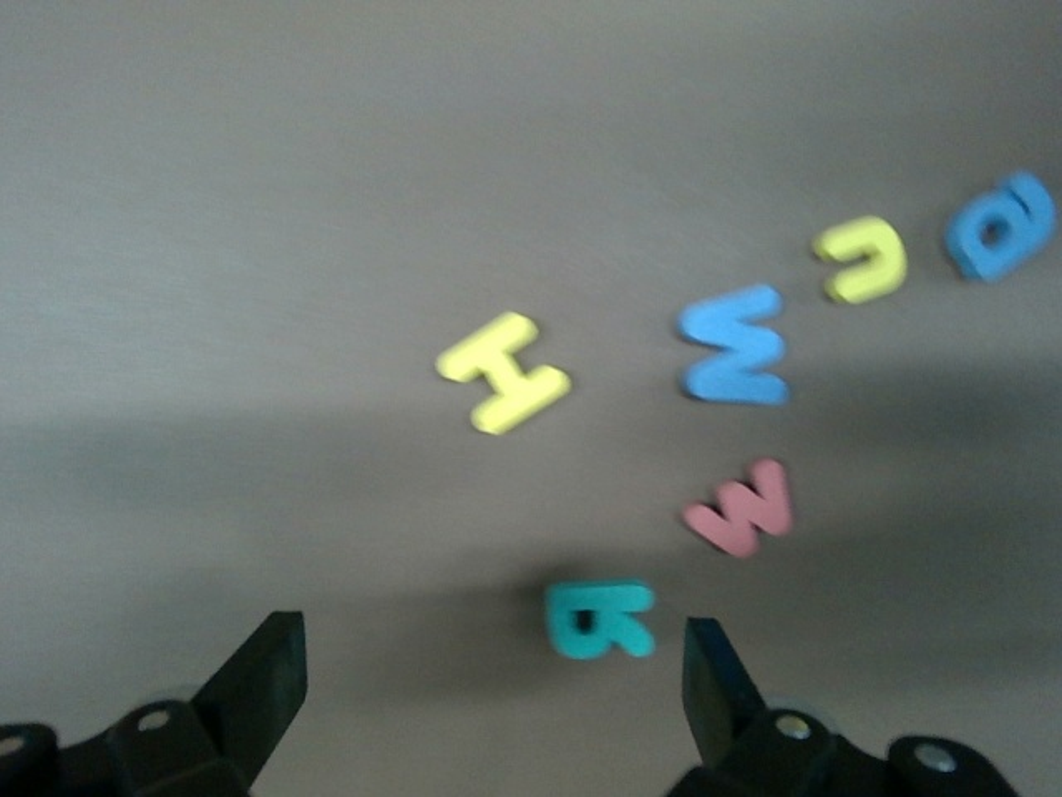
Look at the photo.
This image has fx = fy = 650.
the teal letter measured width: 30 mm
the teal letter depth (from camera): 212 mm
